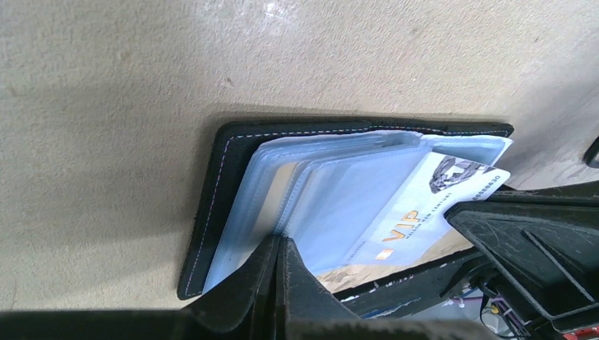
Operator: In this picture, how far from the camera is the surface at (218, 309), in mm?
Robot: The surface at (218, 309) sits about 72mm away.
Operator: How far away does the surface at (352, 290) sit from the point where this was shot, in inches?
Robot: About 11.1in from the camera.
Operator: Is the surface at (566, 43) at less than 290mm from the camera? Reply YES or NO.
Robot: YES.
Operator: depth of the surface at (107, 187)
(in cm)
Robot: The surface at (107, 187) sits about 10.4cm away.
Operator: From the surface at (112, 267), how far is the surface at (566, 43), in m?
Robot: Best guess: 0.212m.
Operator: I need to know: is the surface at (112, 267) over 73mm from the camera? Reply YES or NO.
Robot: YES.
